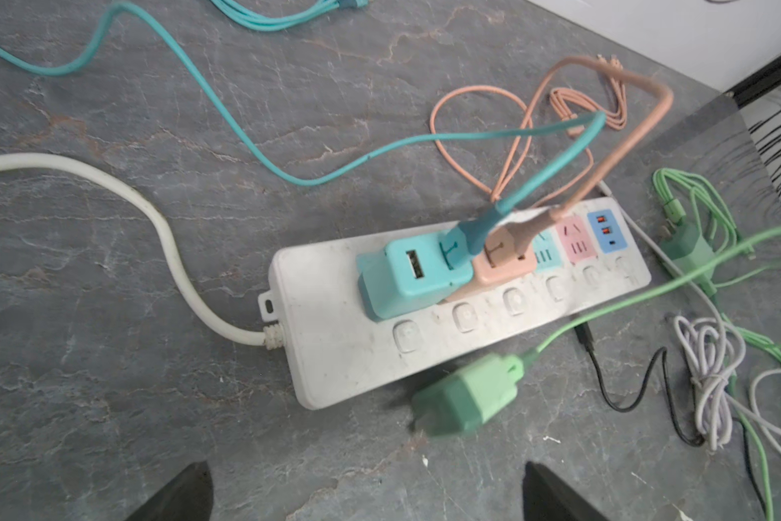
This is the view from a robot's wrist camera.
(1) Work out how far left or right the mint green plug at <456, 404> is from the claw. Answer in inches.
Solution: right by 1.8 inches
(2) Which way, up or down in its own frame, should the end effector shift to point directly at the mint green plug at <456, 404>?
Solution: down
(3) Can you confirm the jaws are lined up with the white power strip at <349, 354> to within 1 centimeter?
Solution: no
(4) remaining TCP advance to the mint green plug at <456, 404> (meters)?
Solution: 0.068 meters
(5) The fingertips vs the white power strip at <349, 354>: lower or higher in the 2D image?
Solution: lower
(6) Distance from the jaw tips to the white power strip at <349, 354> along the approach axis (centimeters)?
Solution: 7.6 centimeters
